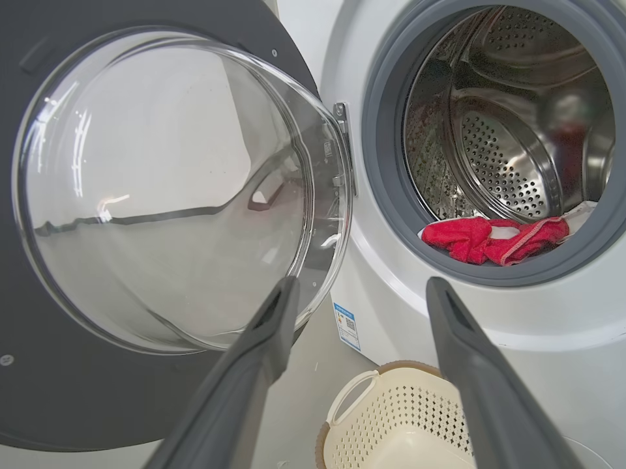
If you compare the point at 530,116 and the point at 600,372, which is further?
the point at 530,116

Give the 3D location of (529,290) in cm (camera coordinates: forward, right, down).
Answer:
(33.7, 24.8, 6.3)

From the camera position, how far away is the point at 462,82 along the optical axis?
0.668 meters

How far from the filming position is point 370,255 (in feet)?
1.744

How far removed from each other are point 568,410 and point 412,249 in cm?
27.8

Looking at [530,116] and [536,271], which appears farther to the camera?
[530,116]

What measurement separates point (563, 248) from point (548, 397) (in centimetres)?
19.4

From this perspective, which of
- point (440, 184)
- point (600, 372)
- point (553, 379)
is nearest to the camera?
point (600, 372)

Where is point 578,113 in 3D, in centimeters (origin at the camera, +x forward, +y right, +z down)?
(51.1, 45.8, -21.3)

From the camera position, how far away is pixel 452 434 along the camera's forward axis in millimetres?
472

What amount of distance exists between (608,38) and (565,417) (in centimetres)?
39.7

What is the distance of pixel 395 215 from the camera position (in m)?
0.471

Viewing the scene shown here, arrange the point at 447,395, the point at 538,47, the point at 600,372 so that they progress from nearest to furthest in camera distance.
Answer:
the point at 600,372, the point at 447,395, the point at 538,47

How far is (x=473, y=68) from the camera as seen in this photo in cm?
63.6

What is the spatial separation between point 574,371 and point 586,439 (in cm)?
10.1

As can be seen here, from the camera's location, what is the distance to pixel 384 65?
1.274 feet

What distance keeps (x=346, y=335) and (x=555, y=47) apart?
67.0 cm

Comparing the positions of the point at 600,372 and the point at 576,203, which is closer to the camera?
the point at 600,372

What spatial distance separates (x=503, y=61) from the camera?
1.921ft

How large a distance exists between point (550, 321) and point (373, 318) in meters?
0.307

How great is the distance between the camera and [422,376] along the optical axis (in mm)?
481

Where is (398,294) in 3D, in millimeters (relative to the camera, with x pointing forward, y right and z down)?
(498, 136, 96)

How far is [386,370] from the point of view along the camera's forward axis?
49.0 centimetres
